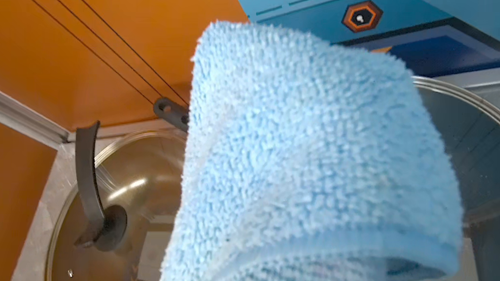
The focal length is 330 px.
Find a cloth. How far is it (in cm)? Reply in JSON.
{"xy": [319, 210], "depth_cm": 6.9}
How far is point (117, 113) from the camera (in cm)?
71.0
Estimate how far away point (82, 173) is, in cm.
43.3
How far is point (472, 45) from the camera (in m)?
0.410
